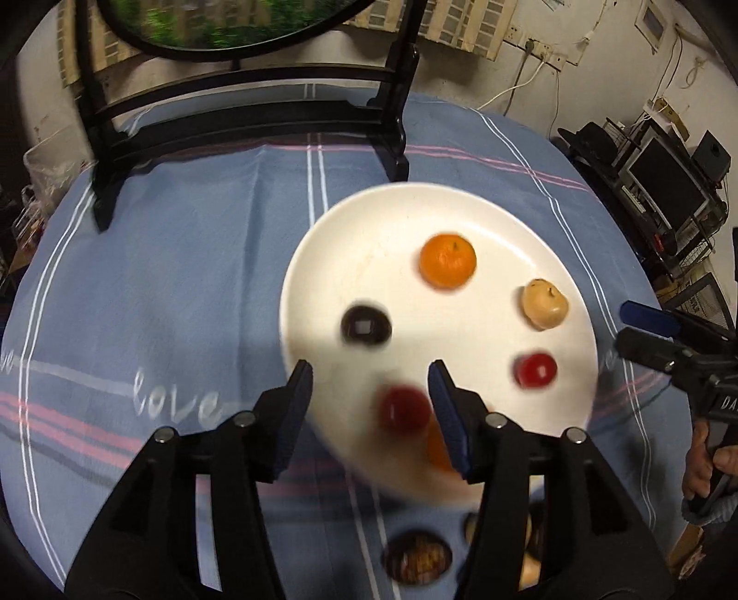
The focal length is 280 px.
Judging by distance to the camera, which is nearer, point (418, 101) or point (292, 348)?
point (292, 348)

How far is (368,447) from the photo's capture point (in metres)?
0.138

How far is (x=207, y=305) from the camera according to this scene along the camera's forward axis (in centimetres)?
17.9

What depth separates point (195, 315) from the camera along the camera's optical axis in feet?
0.570

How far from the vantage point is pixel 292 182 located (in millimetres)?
262

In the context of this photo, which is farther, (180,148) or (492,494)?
(180,148)

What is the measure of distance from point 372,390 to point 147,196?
0.956ft

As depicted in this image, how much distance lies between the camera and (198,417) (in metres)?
0.141

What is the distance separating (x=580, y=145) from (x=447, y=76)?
61.1cm

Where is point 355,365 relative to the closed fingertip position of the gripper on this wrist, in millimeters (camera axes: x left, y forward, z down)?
(8, 47, 12)

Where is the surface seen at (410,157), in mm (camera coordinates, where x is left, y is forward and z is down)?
(-51, 315, -164)

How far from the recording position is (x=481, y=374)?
0.190 metres

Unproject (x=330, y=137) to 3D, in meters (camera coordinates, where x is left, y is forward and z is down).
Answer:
(0.048, 0.321, -0.198)

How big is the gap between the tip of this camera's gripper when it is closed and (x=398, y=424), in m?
0.041

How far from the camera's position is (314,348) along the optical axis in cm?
16.7

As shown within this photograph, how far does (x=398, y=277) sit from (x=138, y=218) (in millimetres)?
259

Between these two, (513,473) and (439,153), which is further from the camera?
(439,153)

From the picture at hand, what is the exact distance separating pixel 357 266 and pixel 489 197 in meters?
0.194

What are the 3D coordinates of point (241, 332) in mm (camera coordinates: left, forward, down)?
(86, 176, 27)

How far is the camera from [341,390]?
16.4 centimetres

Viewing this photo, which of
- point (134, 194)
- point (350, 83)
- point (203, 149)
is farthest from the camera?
point (350, 83)

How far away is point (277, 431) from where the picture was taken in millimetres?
74

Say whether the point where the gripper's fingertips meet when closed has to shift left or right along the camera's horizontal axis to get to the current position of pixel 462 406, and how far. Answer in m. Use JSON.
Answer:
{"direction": "right", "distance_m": 0.031}

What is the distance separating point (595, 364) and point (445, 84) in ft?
3.313

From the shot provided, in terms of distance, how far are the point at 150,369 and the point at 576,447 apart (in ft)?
0.735

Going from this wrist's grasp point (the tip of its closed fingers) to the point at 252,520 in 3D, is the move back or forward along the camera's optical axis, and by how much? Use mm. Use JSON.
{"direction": "back", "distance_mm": 89}

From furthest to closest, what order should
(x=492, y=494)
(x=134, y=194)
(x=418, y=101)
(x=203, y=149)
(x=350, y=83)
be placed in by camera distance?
(x=350, y=83) > (x=418, y=101) > (x=203, y=149) > (x=134, y=194) > (x=492, y=494)
